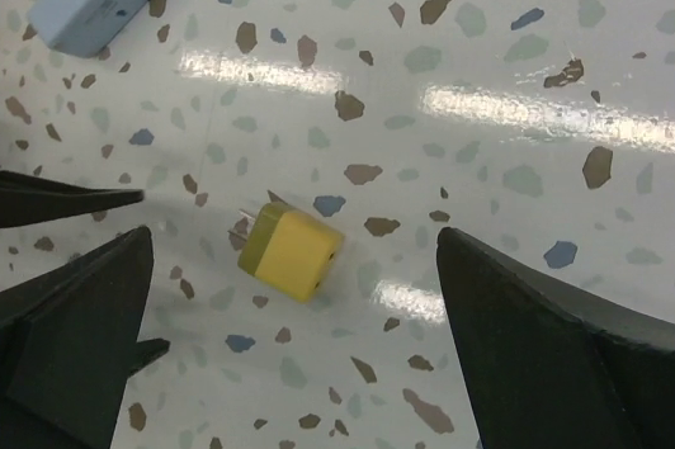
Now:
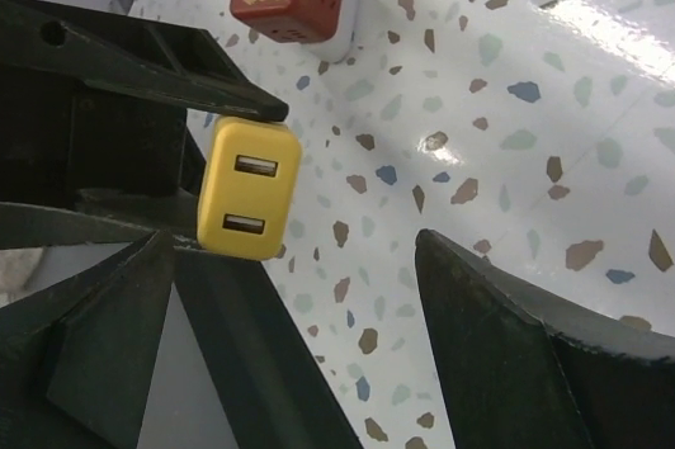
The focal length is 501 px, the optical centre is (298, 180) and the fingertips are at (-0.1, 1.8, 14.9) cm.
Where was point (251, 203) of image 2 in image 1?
out of view
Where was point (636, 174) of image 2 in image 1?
[238, 158]
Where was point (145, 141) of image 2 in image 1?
out of view
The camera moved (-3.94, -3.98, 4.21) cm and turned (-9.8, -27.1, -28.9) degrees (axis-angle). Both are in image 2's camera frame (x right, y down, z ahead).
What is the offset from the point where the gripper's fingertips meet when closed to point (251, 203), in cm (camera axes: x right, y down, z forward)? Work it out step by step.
In image 1: out of view, so can't triangulate
Depth: about 14.6 cm
Right of the camera = (x - centre x) * depth / focal length = (251 - 298) * 14.6 / 501 = -1.4 cm
Down from the camera = (y - centre y) * depth / focal length = (203 - 180) * 14.6 / 501 = 0.7 cm
Offset = (right, down, depth) - fingertips = (-1.4, 0.7, 14.6) - (-0.1, 1.8, 14.9) = (-1.3, -1.1, -0.3) cm
Would closing now pinch that exact spot? maybe
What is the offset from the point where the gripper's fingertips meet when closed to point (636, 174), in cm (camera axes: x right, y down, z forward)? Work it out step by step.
In image 1: (238, 158)
Lens distortion: small
Corrected for the turn = (238, 158) rotated by (9.8, 27.1, 28.9) degrees = (518, 103)
Disparity in x = 518 - 636 = -118 px
Pixels from centre = 518 - 298 = 220 px
Depth = (focal length * move right - pixels from centre * move ahead) / disparity = (501 * (-3.94) - 220 * 4.21) / (-118) = (-1973.94 - 926.2) / (-118) = -2900.14 / (-118) = 24.6 cm
Right of the camera: about 16.9 cm
Down from the camera: about -0.3 cm
Offset = (right, down, depth) - fingertips = (16.9, -0.3, 24.6) - (-0.1, 1.8, 14.9) = (17.0, -2.1, 9.7) cm
Would closing now pinch that exact spot? no
